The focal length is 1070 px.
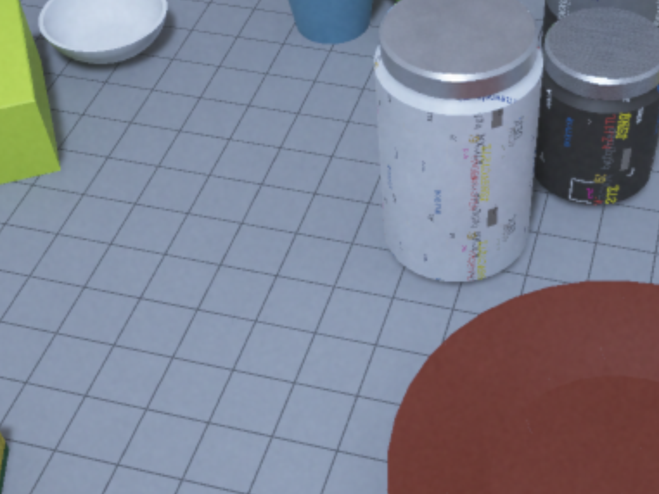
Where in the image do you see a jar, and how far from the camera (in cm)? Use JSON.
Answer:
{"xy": [457, 128], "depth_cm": 53.1}

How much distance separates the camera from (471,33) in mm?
535

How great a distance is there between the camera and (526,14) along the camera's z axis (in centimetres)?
54.3

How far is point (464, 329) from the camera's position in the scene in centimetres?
56.7

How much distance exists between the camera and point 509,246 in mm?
607

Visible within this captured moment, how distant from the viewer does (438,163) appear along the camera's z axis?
55.0 cm

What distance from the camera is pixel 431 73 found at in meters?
0.516

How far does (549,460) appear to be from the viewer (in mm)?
530

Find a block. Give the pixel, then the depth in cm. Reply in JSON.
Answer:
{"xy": [2, 88], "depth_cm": 68.0}
